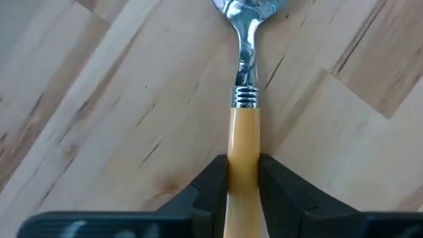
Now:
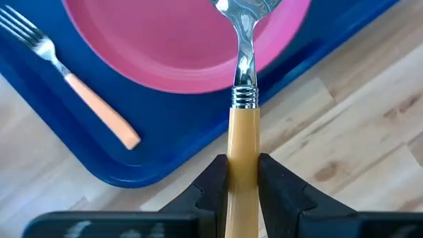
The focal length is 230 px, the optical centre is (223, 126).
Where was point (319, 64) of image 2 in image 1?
out of view
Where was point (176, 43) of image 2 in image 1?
out of view
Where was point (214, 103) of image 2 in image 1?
out of view
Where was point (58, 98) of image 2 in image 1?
out of view
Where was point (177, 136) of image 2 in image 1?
out of view
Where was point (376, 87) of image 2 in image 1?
out of view
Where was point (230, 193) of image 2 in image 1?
moved
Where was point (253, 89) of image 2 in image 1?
moved
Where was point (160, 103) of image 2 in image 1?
out of view
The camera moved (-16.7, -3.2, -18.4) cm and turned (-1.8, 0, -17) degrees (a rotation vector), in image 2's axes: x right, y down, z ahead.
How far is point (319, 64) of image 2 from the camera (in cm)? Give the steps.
Same point in image 1: out of view, so can't triangulate
Depth by eye ≈ 27.2 cm
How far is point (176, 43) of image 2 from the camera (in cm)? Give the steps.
Same point in image 1: out of view, so can't triangulate
Depth by eye ≈ 25.4 cm
